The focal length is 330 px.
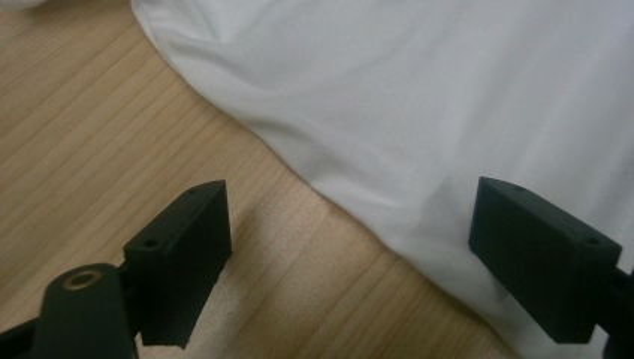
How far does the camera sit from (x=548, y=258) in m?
0.067

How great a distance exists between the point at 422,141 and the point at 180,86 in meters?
0.099

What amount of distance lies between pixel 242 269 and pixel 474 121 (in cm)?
9.8

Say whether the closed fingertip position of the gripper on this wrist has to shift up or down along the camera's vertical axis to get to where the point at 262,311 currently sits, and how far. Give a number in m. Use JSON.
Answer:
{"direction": "down", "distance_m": 0.035}

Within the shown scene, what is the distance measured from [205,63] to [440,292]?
0.122 meters

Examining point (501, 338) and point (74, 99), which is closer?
point (501, 338)

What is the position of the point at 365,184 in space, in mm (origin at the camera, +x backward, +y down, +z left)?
(-113, 2, -17)

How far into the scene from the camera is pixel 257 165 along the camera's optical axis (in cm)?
11.9

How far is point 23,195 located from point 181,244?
0.098 metres

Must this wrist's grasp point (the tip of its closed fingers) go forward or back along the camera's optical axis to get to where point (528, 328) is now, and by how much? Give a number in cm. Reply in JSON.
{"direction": "back", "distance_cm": 2.1}

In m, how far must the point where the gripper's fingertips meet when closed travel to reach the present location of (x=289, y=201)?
0.019

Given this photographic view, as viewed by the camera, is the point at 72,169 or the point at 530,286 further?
the point at 72,169

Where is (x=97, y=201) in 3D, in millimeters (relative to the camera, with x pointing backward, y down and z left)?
(-118, 8, 80)

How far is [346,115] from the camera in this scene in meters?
0.120

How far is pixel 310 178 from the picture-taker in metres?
0.116

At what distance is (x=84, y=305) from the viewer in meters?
0.054

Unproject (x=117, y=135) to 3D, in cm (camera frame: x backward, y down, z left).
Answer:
(-12.7, -1.7, 7.9)

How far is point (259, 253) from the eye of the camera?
0.109m

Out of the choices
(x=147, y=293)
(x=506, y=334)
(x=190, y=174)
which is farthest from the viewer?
(x=190, y=174)

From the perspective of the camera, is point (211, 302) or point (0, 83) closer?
point (211, 302)

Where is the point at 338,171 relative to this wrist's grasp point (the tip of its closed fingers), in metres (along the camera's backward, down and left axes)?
(-0.001, -0.010, 0.002)

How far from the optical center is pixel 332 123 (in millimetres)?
119

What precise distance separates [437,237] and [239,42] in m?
0.107

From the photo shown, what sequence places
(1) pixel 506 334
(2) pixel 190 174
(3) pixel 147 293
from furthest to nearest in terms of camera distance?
1. (2) pixel 190 174
2. (1) pixel 506 334
3. (3) pixel 147 293

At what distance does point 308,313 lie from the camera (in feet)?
0.335

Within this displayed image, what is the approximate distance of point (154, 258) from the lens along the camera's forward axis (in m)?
0.062
